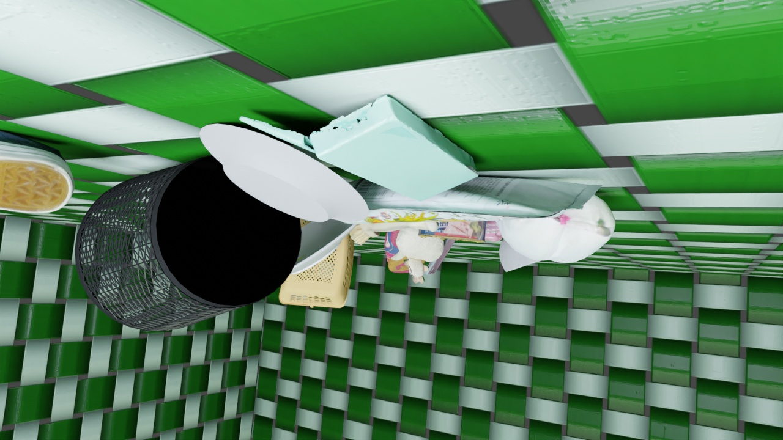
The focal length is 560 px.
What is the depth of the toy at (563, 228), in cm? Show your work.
Edge pixels: (499, 251), (615, 220)
Actual size ≈ 15.0 cm
Size in the image = √((615 - 499)² + (251 - 220)²) = 120 px
Depth = focal length · actual size / size in the image = 560 · 15.0 / 120 = 70.0 cm
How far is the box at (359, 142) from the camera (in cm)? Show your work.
Edge pixels: (241, 118), (477, 176)
Actual size ≈ 20.3 cm
Size in the image = √((477 - 241)² + (176 - 118)²) = 243 px
Depth = focal length · actual size / size in the image = 560 · 20.3 / 243 = 46.8 cm
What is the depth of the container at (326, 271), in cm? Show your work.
Edge pixels: (343, 231), (342, 307)
Actual size ≈ 14.0 cm
Size in the image = √((343 - 342)² + (307 - 231)²) = 76 px
Depth = focal length · actual size / size in the image = 560 · 14.0 / 76 = 103.2 cm
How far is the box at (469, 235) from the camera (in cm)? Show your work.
Edge pixels: (428, 266), (501, 234)
Actual size ≈ 14.3 cm
Size in the image = √((501 - 428)² + (266 - 234)²) = 80 px
Depth = focal length · actual size / size in the image = 560 · 14.3 / 80 = 100.1 cm
